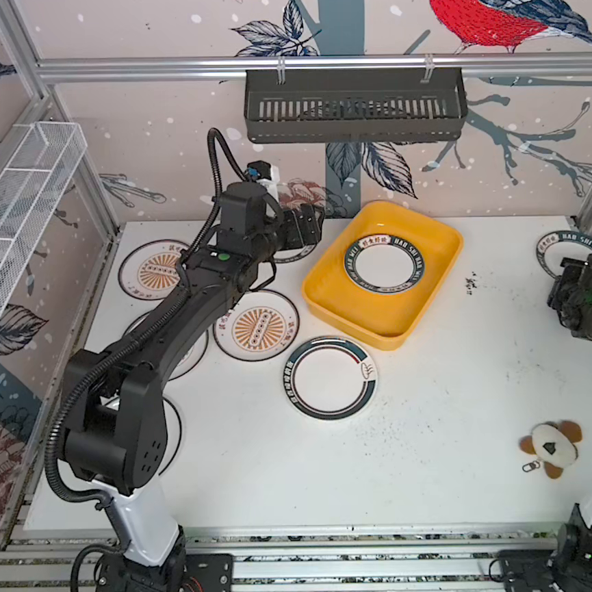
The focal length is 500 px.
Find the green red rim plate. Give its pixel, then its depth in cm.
(326, 378), 95.2 cm
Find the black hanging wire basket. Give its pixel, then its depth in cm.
(283, 106), 95.2 cm
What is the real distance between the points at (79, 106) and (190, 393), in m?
0.62
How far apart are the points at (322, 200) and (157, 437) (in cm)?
81.4
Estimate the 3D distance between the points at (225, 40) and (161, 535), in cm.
81.6
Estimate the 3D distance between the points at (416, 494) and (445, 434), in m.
0.12
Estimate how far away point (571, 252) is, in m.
1.16
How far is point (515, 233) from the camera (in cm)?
119.5
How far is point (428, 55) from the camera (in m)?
0.92
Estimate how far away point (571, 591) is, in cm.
70.3
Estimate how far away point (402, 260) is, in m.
1.13
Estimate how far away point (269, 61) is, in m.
0.95
